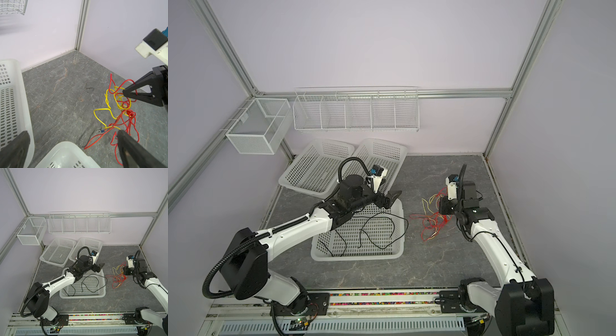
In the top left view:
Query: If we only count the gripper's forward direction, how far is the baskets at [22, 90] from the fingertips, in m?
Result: Still 0.176 meters.
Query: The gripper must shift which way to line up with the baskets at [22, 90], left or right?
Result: Left, I think.
